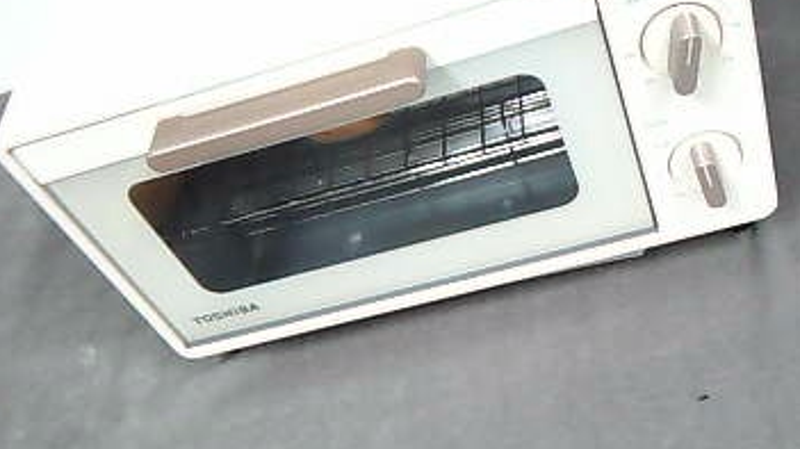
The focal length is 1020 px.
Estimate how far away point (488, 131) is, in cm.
50.8
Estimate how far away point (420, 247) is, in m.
0.562
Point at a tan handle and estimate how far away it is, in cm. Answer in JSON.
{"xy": [327, 103], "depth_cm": 45.1}
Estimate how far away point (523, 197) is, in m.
0.541
